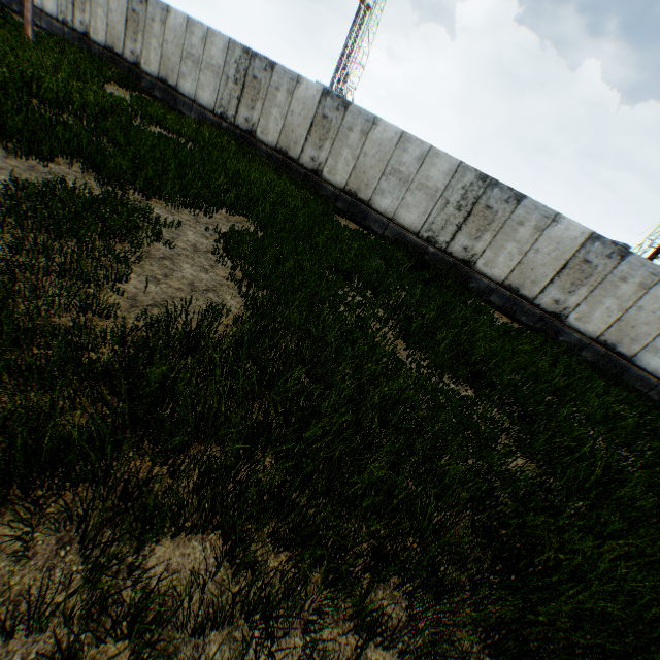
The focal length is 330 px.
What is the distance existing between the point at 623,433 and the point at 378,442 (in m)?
7.18

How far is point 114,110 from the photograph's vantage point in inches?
421

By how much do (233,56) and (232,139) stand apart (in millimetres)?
3166

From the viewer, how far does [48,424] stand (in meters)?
2.32

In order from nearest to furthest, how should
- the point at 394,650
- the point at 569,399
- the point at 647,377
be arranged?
1. the point at 394,650
2. the point at 569,399
3. the point at 647,377

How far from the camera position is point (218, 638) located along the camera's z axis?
7.23 ft

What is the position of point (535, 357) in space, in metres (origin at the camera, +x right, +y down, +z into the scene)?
(5.69, 0.76, 9.13)

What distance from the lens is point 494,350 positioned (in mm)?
8438

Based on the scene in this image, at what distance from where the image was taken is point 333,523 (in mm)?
2689

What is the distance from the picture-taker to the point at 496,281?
1247 cm

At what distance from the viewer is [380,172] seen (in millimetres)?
13000

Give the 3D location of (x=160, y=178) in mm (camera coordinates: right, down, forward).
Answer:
(-4133, -3680, 8039)

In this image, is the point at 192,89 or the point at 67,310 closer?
the point at 67,310

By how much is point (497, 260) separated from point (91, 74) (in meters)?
17.7

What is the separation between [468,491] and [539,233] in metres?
10.6

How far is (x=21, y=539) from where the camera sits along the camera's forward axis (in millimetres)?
2059

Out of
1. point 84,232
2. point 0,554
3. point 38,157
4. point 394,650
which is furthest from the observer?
point 38,157

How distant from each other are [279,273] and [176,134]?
965 cm

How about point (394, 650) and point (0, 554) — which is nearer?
point (0, 554)

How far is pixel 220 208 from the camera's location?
27.2 ft

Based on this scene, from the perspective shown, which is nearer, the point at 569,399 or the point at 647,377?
the point at 569,399

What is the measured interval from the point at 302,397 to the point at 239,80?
16.0m

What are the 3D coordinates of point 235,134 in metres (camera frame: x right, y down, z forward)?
(-4.30, -8.91, 15.04)
